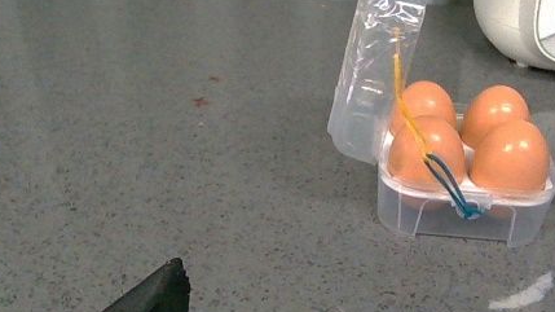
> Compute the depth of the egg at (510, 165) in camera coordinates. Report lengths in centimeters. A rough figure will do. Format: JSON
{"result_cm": 26}
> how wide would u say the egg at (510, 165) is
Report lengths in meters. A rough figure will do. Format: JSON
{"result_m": 0.04}
